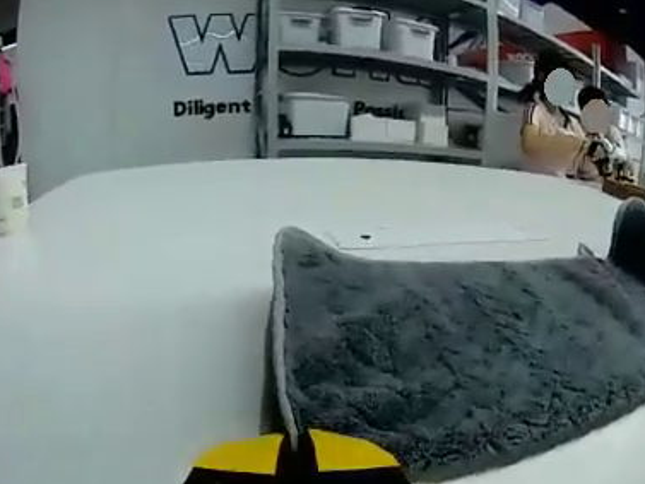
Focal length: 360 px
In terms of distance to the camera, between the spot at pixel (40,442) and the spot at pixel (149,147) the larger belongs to the spot at pixel (149,147).
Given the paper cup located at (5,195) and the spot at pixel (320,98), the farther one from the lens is the spot at pixel (320,98).
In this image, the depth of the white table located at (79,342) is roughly 0.17 m.
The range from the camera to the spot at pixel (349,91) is 2.56 m.
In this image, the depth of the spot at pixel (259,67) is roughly 2.26 m.
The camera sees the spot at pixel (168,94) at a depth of 2.16 m.
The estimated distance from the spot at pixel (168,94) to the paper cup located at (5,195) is 2.18 m.
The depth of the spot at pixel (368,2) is 2.31 m.
